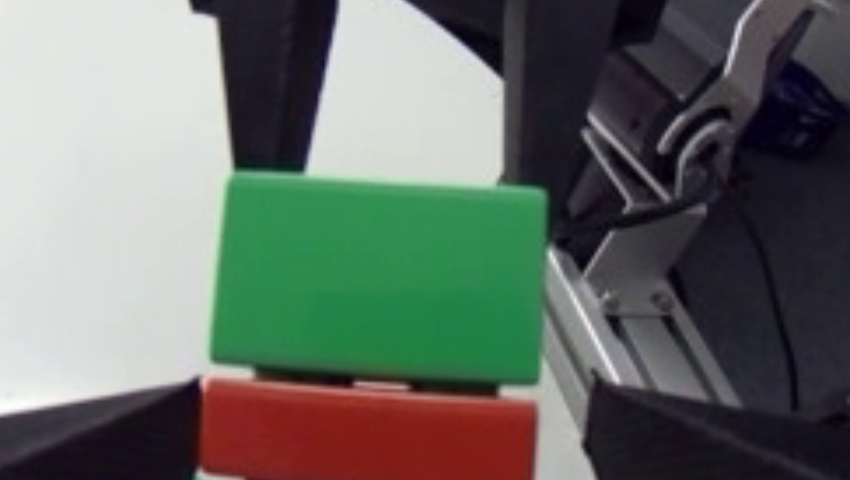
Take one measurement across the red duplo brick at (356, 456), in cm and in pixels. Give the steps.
True size ≈ 3.2 cm
Endpoints: (200, 445), (532, 469)
Size in pixels = √((532 − 200)² + (469 − 445)²) = 333 px
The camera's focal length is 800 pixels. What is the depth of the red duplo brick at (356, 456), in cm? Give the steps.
Distance = focal length × true size ÷ size in pixels = 800 × 3.2 ÷ 333 = 7.7 cm
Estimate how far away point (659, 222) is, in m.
0.39
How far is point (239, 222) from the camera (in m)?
0.08
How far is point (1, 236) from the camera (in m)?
0.35
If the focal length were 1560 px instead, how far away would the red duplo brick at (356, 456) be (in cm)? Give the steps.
Distance = focal length × true size ÷ size in pixels = 1560 × 3.2 ÷ 333 = 15.0 cm
